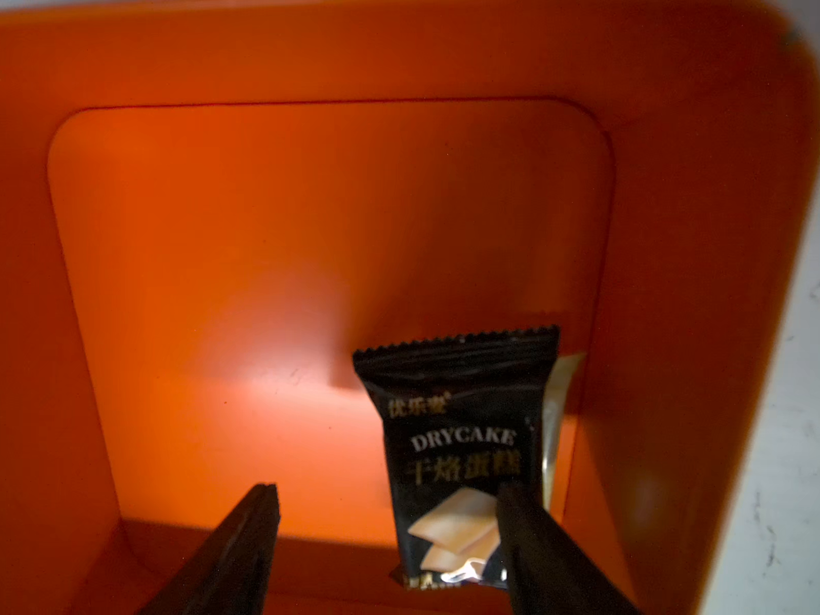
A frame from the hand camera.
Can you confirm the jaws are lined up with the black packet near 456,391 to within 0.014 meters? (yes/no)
no
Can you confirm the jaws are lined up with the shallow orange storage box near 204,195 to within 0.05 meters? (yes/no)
no
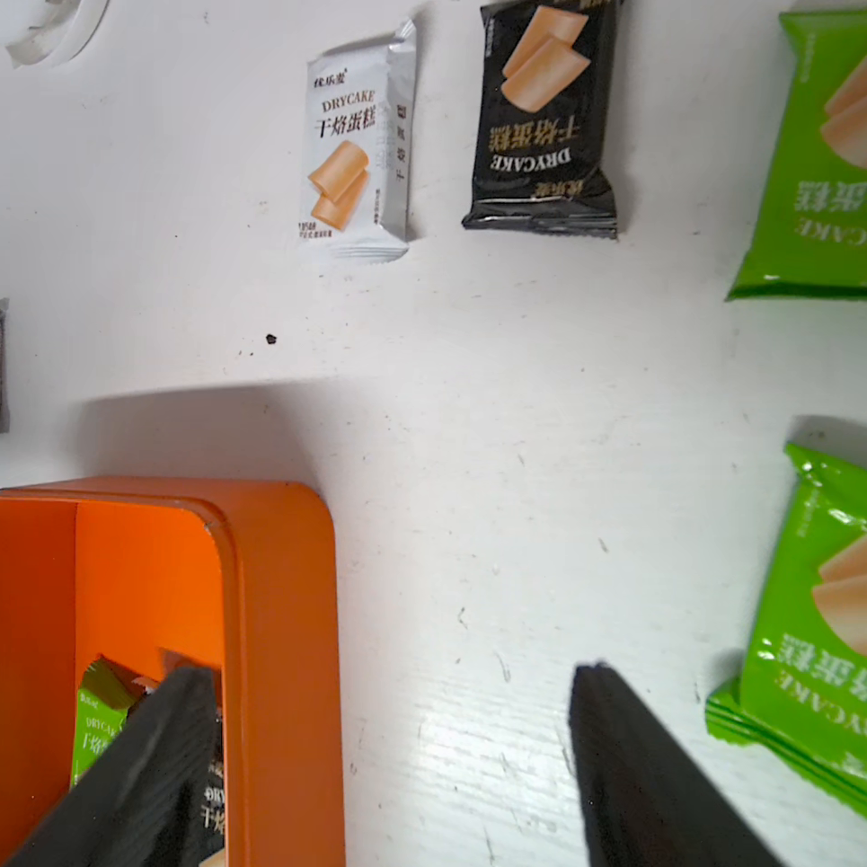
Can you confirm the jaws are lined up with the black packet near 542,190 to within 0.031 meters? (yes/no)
no
